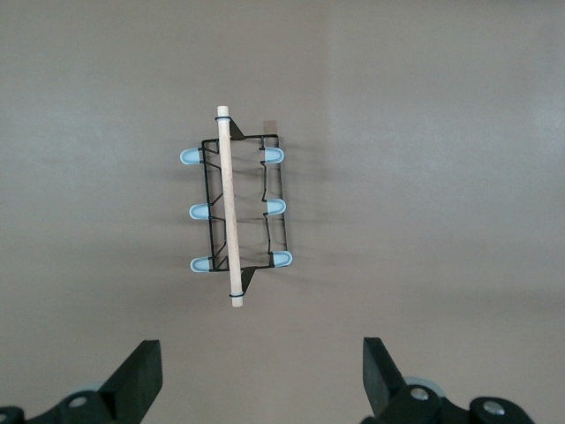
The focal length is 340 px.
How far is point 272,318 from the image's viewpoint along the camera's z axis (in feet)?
2.026

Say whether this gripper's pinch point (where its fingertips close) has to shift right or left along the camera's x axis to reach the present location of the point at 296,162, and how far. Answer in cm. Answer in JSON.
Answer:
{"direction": "right", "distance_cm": 2.9}

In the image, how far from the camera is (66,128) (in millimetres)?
594

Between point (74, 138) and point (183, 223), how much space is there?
0.793ft

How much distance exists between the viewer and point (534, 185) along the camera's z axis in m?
0.594

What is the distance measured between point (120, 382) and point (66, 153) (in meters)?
0.607

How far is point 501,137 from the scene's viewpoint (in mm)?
589

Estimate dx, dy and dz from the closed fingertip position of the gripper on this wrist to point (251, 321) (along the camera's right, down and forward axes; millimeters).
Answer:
(-51, 130, 454)

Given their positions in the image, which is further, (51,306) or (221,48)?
(51,306)

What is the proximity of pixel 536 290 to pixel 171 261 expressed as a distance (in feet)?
2.153

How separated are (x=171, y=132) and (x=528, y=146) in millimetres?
620

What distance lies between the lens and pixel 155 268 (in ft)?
2.010

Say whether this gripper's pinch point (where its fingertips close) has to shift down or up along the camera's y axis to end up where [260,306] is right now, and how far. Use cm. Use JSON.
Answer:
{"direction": "down", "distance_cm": 10.0}

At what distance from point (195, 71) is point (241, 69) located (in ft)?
0.260

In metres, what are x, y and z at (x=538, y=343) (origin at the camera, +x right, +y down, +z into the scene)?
(0.459, 0.231, 0.616)

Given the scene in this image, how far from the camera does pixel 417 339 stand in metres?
0.618

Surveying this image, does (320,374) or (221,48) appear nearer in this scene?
(221,48)

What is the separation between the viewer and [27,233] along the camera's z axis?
60.9cm

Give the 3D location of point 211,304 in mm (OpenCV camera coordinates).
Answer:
(-133, 160, 617)

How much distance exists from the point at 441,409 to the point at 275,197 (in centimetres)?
51.3

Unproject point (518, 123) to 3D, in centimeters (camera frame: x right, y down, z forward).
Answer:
(40.4, -16.0, 58.6)

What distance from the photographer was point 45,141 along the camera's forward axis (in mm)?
596

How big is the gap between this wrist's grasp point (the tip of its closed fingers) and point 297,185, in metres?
0.450

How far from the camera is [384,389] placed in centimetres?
11.6
